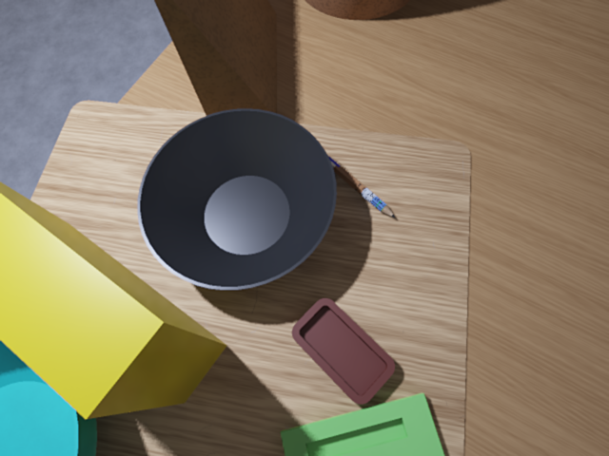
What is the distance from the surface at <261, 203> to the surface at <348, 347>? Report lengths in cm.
16 cm
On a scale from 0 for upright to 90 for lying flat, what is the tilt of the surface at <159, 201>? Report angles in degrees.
39°
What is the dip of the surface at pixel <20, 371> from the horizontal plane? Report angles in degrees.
38°
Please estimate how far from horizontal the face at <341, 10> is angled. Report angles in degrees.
73°
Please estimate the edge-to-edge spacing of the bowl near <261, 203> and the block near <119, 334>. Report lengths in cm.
2 cm
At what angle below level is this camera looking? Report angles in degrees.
69°
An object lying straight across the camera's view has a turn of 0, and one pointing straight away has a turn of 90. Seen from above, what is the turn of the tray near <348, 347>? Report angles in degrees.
45°
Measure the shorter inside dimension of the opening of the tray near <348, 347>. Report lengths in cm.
3 cm
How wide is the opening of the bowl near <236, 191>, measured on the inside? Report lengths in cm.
17 cm
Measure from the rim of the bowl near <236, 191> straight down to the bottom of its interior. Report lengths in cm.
5 cm
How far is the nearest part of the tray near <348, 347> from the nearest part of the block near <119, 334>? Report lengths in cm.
6 cm
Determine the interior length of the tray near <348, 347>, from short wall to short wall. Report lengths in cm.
7 cm
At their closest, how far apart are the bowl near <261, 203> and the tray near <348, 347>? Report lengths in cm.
4 cm
